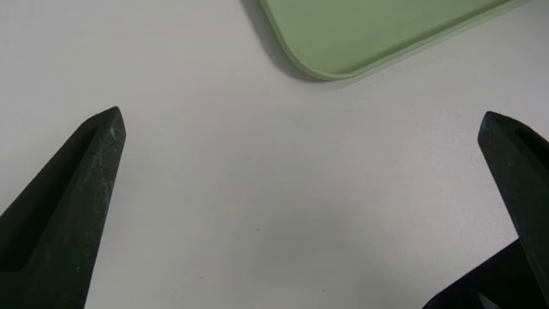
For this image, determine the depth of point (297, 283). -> 268 mm
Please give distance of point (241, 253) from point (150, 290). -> 51 mm
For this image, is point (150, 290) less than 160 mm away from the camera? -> no
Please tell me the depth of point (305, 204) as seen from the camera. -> 275 mm
